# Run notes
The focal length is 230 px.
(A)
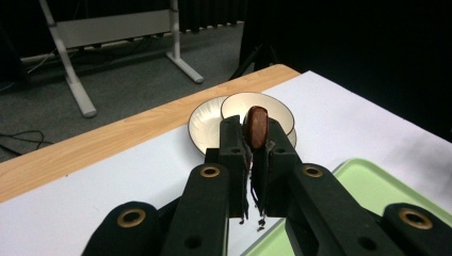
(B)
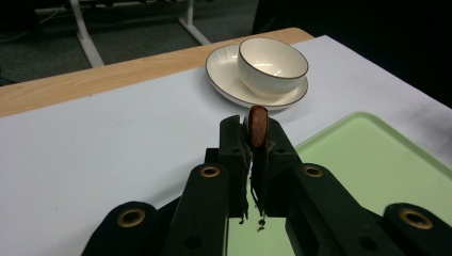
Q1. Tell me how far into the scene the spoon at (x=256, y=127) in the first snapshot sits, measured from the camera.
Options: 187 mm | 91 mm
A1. 91 mm

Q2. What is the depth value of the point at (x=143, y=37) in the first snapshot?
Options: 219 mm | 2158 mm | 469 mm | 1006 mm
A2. 2158 mm

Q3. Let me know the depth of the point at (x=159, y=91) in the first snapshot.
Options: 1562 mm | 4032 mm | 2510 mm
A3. 1562 mm

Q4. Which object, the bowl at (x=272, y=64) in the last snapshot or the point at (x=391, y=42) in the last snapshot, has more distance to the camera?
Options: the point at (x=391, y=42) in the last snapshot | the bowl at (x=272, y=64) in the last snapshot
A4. the point at (x=391, y=42) in the last snapshot

